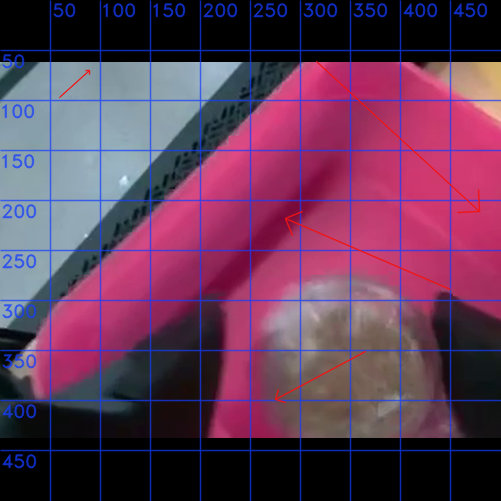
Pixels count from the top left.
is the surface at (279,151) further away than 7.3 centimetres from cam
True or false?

true

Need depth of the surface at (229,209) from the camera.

12.6 centimetres

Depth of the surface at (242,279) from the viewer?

16.8 centimetres

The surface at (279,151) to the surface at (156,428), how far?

8.4 centimetres

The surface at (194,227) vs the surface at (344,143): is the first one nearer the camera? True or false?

true

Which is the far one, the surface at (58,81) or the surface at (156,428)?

the surface at (58,81)

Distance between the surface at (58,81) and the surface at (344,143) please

151.5 centimetres

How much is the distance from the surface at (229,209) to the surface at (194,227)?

1.2 centimetres

